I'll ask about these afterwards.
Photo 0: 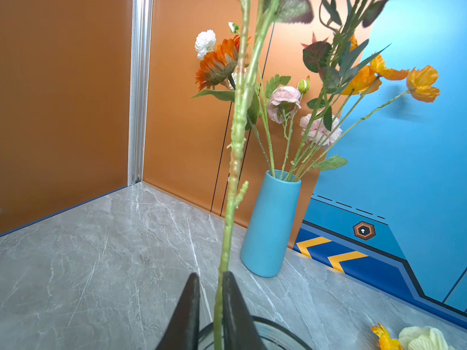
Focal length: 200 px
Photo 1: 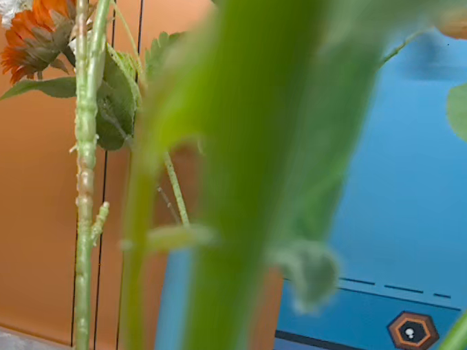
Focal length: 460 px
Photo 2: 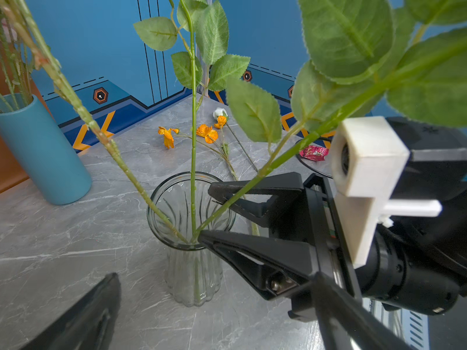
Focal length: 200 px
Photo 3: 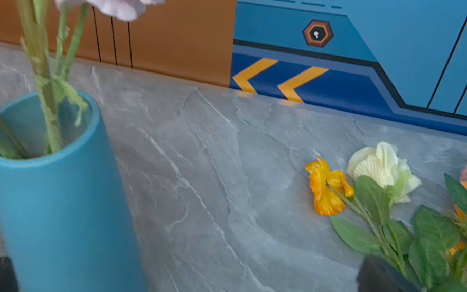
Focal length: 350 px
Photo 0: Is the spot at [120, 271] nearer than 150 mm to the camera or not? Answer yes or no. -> No
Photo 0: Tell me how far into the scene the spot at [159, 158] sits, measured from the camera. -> About 709 mm from the camera.
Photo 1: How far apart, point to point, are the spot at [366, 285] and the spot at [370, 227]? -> I get 64 mm.
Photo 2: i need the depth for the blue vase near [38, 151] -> The blue vase near [38, 151] sits about 327 mm away.
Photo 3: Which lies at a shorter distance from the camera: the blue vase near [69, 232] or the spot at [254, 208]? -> Closer: the blue vase near [69, 232]
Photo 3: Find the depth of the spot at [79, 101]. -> The spot at [79, 101] sits about 202 mm away.
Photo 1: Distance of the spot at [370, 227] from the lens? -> It's roughly 614 mm from the lens.
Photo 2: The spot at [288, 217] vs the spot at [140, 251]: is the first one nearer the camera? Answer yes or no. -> Yes
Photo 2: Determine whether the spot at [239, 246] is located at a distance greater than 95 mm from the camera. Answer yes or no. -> Yes
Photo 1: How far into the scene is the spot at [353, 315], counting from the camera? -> It's 625 mm away.
